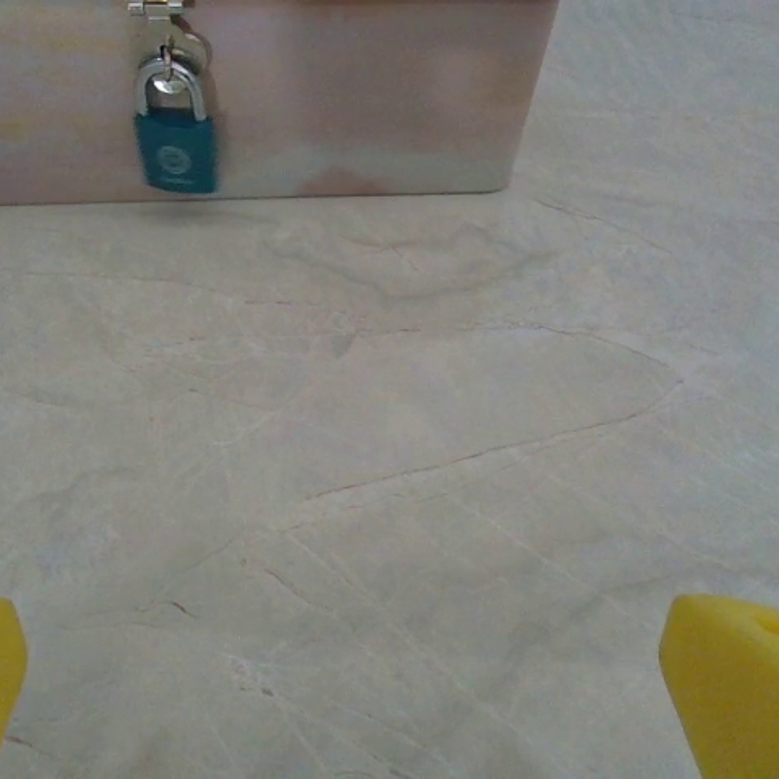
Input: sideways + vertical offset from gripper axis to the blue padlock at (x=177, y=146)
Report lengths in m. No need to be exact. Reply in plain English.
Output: It's 0.05 m left and 0.05 m up in the gripper's frame.
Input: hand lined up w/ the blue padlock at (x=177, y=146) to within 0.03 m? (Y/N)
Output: N
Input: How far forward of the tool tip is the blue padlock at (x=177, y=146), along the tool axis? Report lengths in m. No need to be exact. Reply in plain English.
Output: That'd be 0.15 m.
